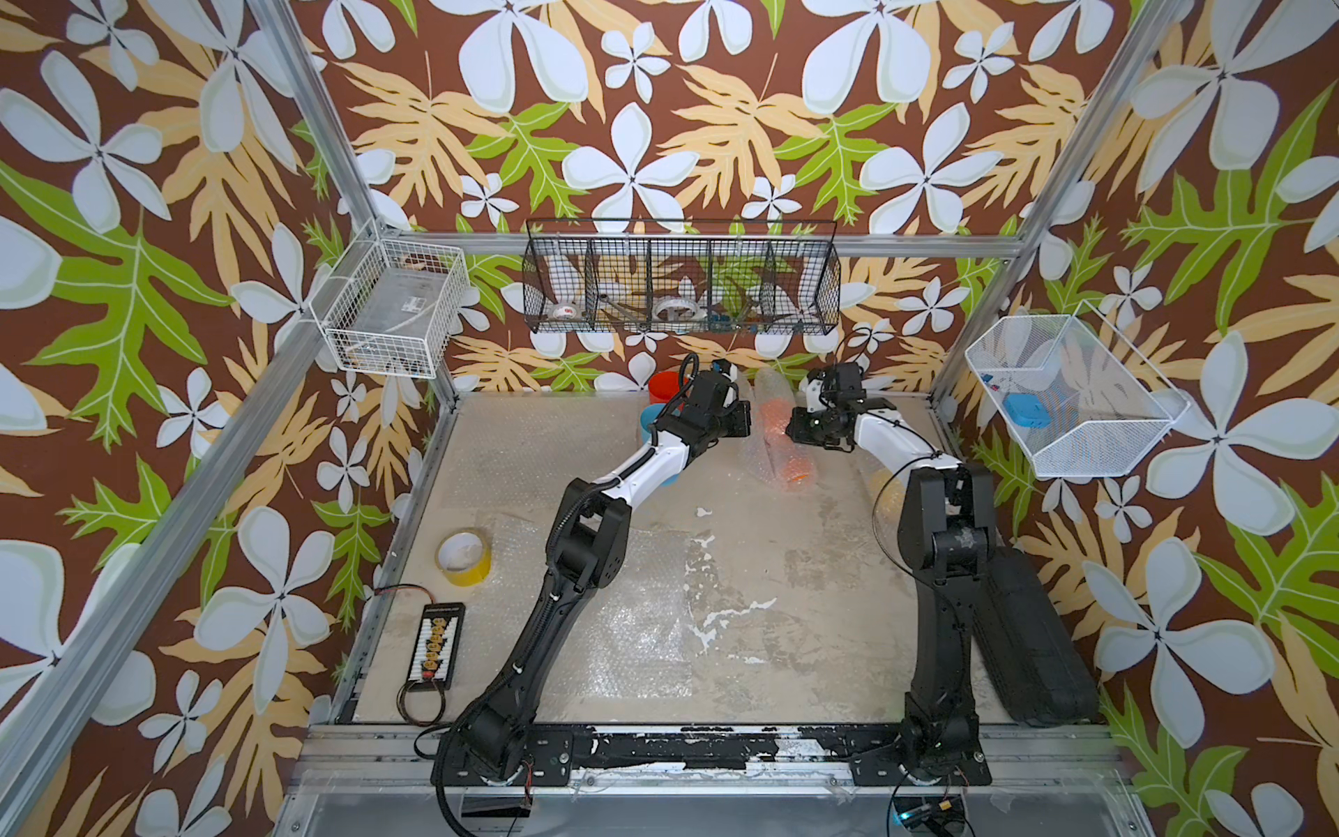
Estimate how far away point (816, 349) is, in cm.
117.2
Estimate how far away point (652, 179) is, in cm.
86.9
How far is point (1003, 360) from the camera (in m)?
1.04
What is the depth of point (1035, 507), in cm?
93.4
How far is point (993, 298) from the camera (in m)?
1.04
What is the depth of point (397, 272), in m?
0.95
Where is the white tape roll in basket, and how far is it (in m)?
(674, 302), 1.000 m
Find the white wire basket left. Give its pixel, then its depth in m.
(393, 306), 0.875 m
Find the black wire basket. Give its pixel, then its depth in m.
(614, 275), 1.019 m
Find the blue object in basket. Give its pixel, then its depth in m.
(1028, 410), 0.834 m
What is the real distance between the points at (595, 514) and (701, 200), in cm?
58.8
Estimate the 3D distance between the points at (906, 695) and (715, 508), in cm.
45.9
